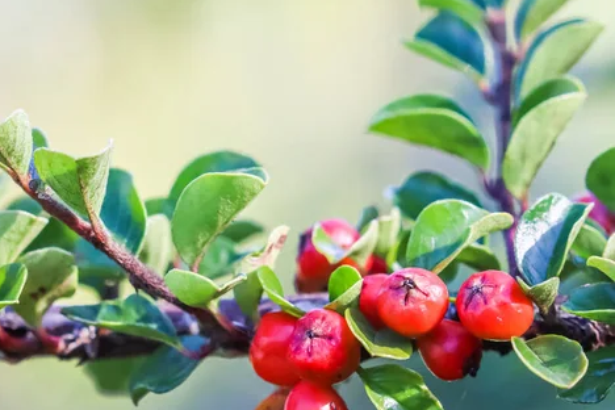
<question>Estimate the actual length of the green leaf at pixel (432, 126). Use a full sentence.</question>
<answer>The actual length of the green leaf at pixel (432, 126) is close to 1.2 cm.</answer>
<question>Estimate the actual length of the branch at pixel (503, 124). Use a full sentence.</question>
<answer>The actual length of the branch at pixel (503, 124) is close to 3.0 cm.</answer>
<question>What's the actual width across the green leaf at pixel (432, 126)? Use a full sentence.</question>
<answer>For the green leaf at pixel (432, 126), the width is 0.5 cm.</answer>
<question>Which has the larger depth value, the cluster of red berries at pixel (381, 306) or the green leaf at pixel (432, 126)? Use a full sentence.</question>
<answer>Ranking the cluster of red berries at pixel (381, 306) and the green leaf at pixel (432, 126) by depth, the farther comes out as the green leaf.</answer>
